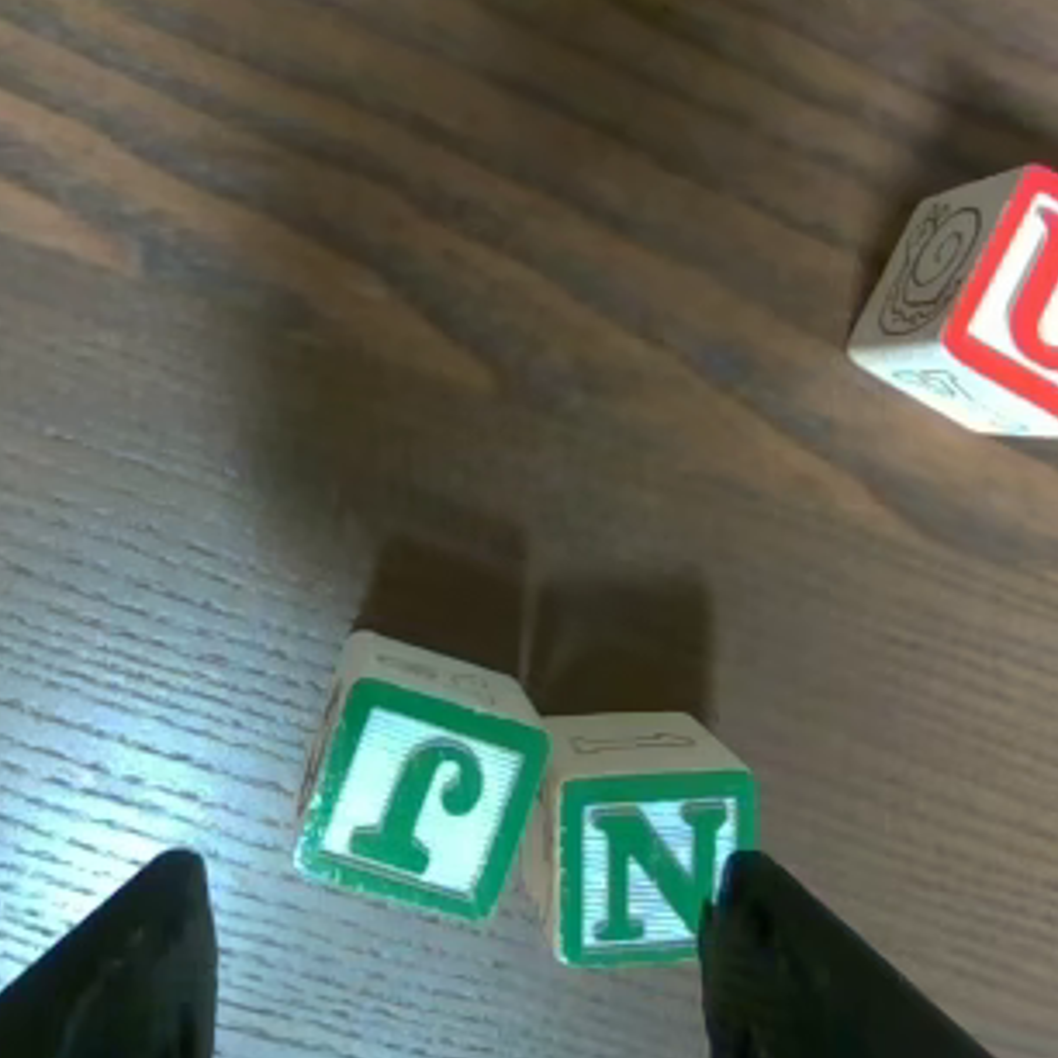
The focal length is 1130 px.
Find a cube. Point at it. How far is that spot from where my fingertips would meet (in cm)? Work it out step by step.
Where the fingertips would meet: pixel (437, 918), depth ≈ 9.5 cm
Cube: pixel (430, 748), depth ≈ 15.7 cm
Ahead = object depth - fingertip depth = 15.7 - 9.5 = 6.2 cm
Right of the fingertips ≈ -0.2 cm
Down from the fingertips ≈ -0.2 cm
Distance = √(ahead² + right² + down²) = √(6.2² + (-0.2)² + (-0.2)²) = 6.2 cm
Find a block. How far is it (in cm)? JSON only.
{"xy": [1032, 288], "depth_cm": 16.0}
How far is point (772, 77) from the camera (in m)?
0.183
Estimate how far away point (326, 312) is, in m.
0.179
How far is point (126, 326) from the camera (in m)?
0.176
